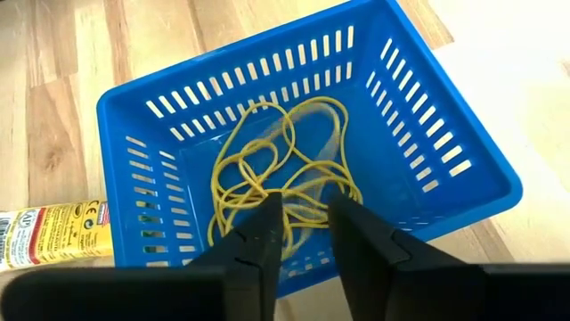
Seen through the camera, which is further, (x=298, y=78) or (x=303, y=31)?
(x=298, y=78)

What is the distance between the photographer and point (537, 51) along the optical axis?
0.183 metres

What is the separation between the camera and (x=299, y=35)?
14.4 cm

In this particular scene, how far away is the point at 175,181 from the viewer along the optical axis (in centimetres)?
16.6

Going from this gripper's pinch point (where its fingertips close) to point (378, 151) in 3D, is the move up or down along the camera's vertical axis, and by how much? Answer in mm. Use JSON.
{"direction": "up", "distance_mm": 22}

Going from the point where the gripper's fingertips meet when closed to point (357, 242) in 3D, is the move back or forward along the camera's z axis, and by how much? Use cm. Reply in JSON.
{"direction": "back", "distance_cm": 3.6}

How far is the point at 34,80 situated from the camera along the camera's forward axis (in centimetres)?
22.5

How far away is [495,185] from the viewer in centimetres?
10.7

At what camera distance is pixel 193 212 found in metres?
0.168

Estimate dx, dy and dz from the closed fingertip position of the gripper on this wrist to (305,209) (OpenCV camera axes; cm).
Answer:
(0.1, 1.0, 5.1)

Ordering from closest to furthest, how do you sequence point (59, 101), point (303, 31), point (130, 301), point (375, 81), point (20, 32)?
point (130, 301) < point (303, 31) < point (375, 81) < point (59, 101) < point (20, 32)

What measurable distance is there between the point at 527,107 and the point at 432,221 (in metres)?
0.122

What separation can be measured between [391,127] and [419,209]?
0.048m

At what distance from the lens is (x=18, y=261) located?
0.157m

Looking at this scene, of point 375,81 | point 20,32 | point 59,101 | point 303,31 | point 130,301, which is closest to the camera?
point 130,301

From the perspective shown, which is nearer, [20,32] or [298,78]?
[298,78]

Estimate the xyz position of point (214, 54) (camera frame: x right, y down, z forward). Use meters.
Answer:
(-0.033, -0.049, 0.139)

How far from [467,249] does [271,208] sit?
0.393 feet

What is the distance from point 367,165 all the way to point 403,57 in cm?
6.0

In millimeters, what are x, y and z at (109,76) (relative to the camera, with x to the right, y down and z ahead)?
(-131, -62, 217)

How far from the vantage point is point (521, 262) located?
14.4 cm

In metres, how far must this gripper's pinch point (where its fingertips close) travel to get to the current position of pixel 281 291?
0.034

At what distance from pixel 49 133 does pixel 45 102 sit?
1.13 inches

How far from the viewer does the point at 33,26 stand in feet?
0.809

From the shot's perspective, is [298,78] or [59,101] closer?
[298,78]

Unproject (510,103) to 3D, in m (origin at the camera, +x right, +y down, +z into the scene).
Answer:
(0.137, -0.033, 0.173)

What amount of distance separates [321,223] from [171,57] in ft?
0.537
